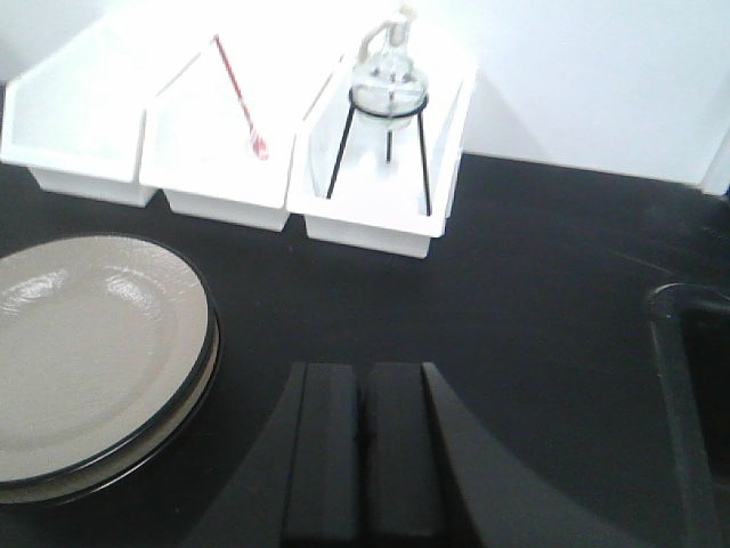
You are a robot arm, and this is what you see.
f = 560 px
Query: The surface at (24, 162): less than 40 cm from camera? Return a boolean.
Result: False
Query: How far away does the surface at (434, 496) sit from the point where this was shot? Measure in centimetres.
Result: 8.3 cm
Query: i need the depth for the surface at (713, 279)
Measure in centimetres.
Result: 57.8 cm
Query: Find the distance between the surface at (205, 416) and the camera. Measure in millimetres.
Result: 454 mm
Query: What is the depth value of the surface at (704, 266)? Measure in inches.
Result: 23.2 in
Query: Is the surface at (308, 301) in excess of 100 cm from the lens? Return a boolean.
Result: False
